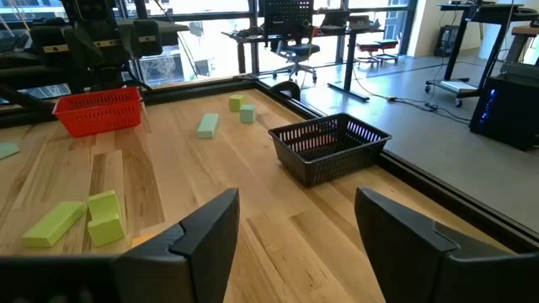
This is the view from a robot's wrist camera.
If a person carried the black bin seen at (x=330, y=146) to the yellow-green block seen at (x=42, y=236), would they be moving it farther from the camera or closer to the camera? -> closer
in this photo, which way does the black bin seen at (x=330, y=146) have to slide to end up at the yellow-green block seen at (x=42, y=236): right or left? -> left
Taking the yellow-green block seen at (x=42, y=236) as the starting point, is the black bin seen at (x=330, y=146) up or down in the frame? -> up
